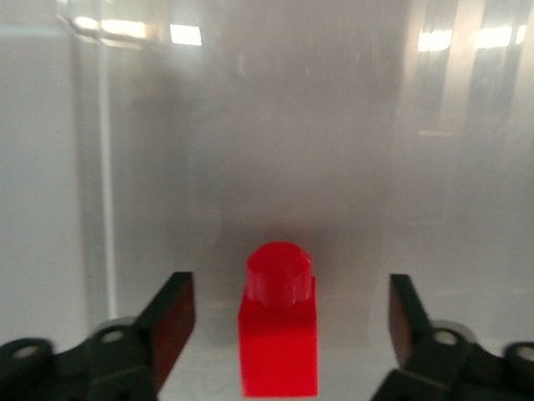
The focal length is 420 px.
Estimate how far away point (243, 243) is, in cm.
19.1
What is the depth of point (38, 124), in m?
0.18
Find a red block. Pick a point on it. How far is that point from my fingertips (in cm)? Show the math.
Where the fingertips would meet: pixel (290, 306), depth ≈ 16.4 cm
Red block: pixel (280, 338), depth ≈ 15.9 cm
Ahead = object depth - fingertip depth = 15.9 - 16.4 = -0.5 cm
Right of the fingertips ≈ -0.3 cm
Down from the fingertips ≈ 1.0 cm
Distance = √(ahead² + right² + down²) = √((-0.5)² + (-0.3)² + 1.0²) = 1.2 cm
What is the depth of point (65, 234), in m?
0.19
